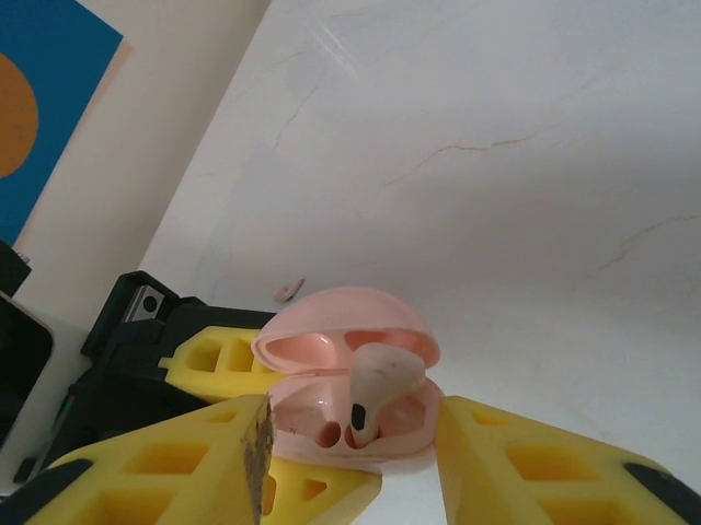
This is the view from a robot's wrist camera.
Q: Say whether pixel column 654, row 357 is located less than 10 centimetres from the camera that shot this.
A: no
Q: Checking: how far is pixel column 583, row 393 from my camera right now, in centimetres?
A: about 22.9 centimetres
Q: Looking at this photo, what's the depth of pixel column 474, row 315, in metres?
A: about 0.280 metres
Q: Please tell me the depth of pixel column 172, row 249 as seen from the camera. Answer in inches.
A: about 21.7 inches
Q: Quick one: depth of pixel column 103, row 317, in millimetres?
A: about 150 millimetres
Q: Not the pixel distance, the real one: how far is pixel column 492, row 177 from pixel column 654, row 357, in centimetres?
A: about 15.2 centimetres
